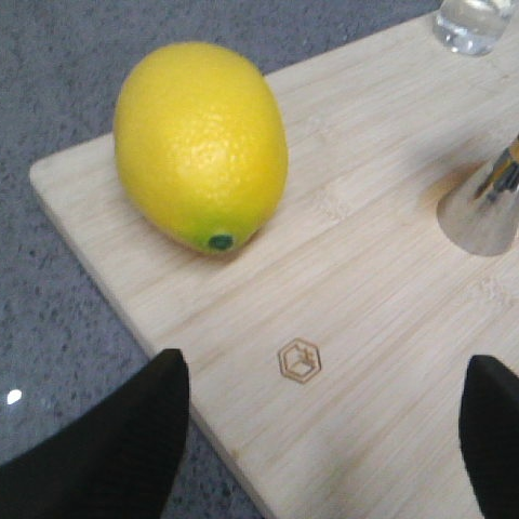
| the lemon seen at (198, 129) distance from viewpoint | 188 millimeters |
| the lemon seen at (198, 129) - width | 62 millimeters |
